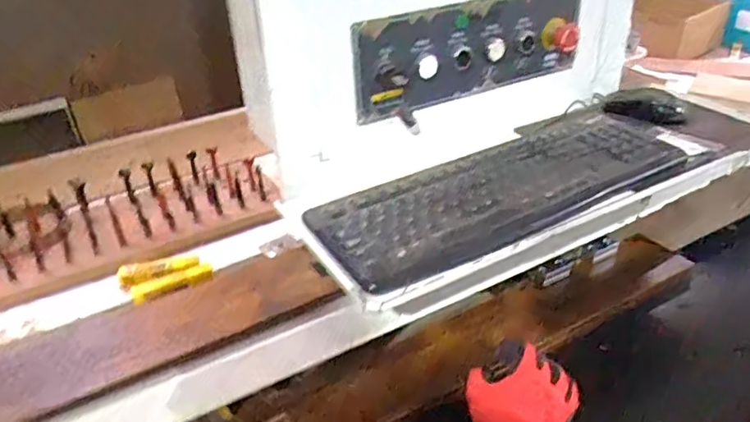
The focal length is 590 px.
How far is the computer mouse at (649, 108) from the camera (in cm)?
81.9
